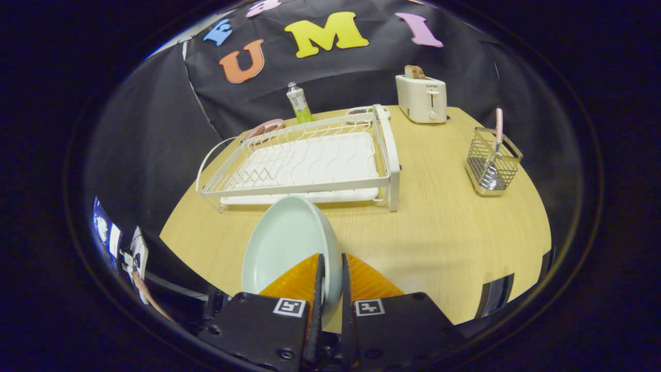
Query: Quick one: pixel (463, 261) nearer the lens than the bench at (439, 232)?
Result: yes
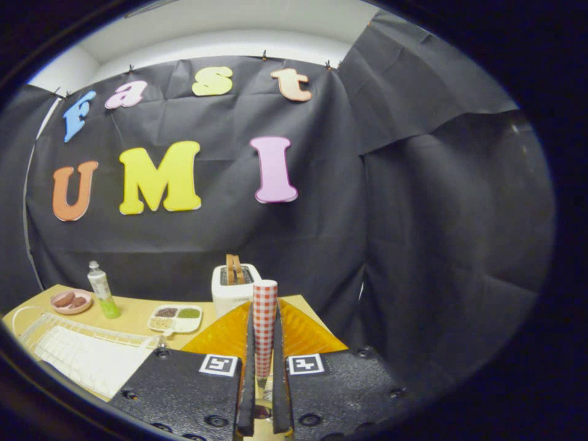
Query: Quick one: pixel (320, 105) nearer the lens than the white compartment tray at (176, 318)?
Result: no
